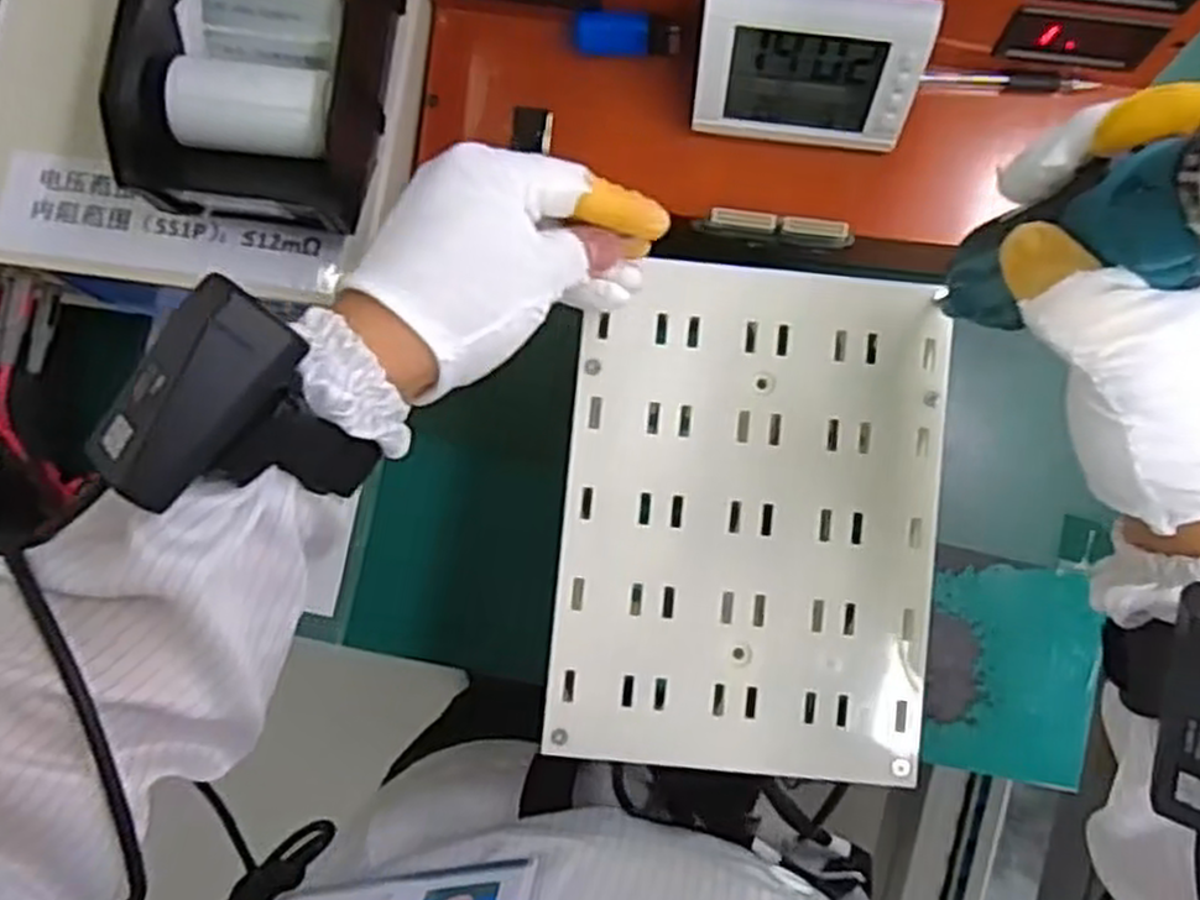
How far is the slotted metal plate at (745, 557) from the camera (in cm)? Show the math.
Endpoints: (782, 270), (735, 775)
Physical size ≈ 23.8 cm
Apparent size = √((782 − 735)² + (775 − 270)²) = 507 px
Focal length ≈ 930 px
Depth = focal length × physical size ÷ apparent size = 930 × 23.8 ÷ 507 = 43.7 cm
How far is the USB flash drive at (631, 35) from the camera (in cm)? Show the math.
Endpoints: (569, 34), (680, 34)
Physical size ≈ 6.0 cm
Apparent size = 680 − 569 = 111 px
Depth = focal length × physical size ÷ apparent size = 930 × 6.0 ÷ 111 = 50.3 cm
